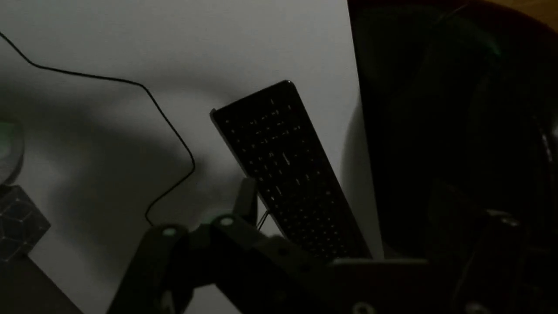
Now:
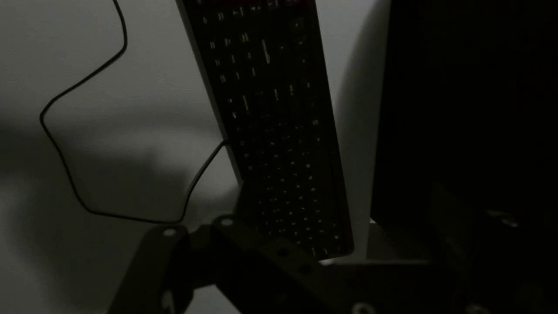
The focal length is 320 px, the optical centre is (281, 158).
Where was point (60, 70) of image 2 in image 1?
[154, 187]
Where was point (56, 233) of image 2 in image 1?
hidden
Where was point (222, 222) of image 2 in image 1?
on the gripper
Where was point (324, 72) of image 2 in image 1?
[327, 163]
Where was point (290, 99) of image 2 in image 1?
[307, 183]
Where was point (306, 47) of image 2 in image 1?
[312, 152]
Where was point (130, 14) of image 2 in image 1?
[194, 149]
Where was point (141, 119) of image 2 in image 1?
[210, 207]
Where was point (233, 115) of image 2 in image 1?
[272, 198]
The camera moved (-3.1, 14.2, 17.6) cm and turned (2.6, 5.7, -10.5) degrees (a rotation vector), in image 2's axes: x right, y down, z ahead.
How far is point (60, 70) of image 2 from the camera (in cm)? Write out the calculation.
Same point in image 1: (154, 187)
Lens distortion: small
With the camera's turn undone = (154, 187) rotated by (-2.6, -5.7, 10.5) degrees = (110, 175)
Disparity in y = 175 - 70 = 105 px
Pixels from centre = 175 - 158 = 17 px
Depth = (focal length * move down - pixels from centre * move ahead) / disparity = (320 * 14.2 - 17 * 17.6) / 105 = (4544 - 299.2) / 105 = 4244.8 / 105 = 40.4 cm
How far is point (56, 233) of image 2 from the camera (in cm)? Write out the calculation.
Same point in image 1: hidden, so can't triangulate
Depth ≈ 54.1 cm
